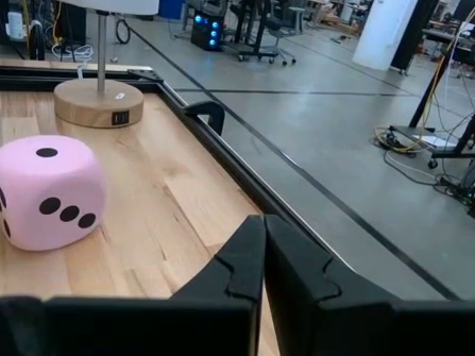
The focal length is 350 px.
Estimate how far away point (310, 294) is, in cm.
6.1
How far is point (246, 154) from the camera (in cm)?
239.7
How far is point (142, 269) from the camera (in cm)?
31.4
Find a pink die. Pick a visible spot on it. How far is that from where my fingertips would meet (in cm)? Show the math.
Where the fingertips would meet: pixel (264, 227), depth ≈ 10.9 cm
Pink die: pixel (46, 176), depth ≈ 27.2 cm
Forward = object depth - fingertip depth = 27.2 - 10.9 = 16.3 cm
Right of the fingertips ≈ -15.6 cm
Down from the fingertips ≈ -1.2 cm
Total distance = sqrt(forward^2 + right^2 + down^2) = sqrt(16.3^2 + (-15.6)^2 + (-1.2)^2) = 22.6 cm
